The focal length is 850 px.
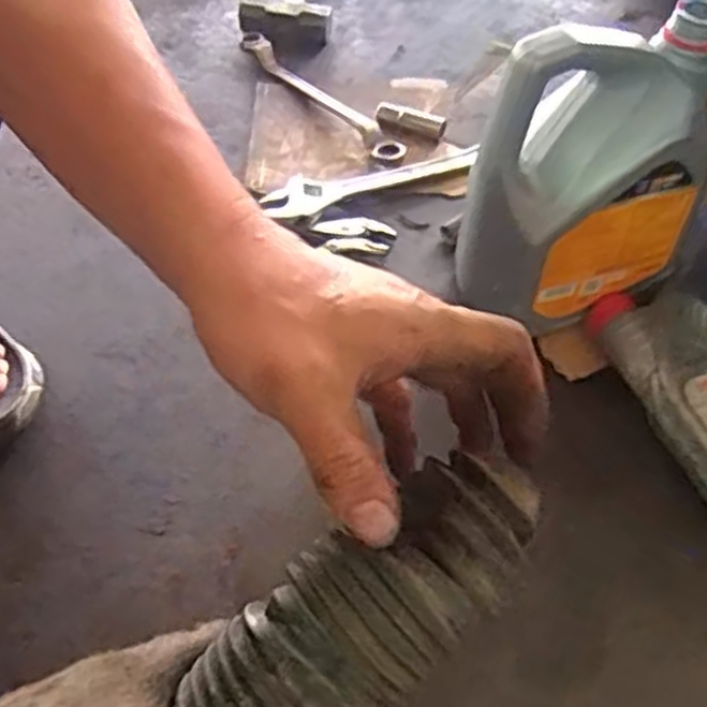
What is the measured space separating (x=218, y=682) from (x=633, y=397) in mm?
511

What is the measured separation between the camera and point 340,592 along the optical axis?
0.313 m

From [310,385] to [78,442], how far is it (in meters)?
0.479

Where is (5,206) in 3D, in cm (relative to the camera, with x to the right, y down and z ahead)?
(-37.0, -15.7, 89.5)

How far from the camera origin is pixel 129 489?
690 mm

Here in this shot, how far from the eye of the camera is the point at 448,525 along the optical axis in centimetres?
32.2

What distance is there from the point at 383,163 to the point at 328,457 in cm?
68.8

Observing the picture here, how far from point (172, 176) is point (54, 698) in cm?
19.6

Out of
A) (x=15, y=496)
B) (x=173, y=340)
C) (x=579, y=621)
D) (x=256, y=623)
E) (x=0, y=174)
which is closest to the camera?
(x=256, y=623)

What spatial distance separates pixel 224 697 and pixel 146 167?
199 mm

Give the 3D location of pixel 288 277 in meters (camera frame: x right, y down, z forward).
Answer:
(-0.024, -0.028, 0.314)

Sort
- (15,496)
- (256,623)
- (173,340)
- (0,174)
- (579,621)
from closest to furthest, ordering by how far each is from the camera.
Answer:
(256,623), (579,621), (15,496), (173,340), (0,174)

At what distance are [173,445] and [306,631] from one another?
420 mm

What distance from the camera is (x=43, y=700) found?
307mm

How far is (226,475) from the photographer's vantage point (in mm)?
697

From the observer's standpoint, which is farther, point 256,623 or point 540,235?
point 540,235

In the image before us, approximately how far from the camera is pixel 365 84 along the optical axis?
1.059 meters

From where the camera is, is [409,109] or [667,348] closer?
[667,348]

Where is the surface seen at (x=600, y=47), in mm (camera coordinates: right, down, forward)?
(178, -222, 611)

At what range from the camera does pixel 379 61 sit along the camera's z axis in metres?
1.087

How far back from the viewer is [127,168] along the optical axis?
0.329m

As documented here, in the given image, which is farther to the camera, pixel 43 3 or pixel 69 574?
pixel 69 574

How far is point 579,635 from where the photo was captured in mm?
616
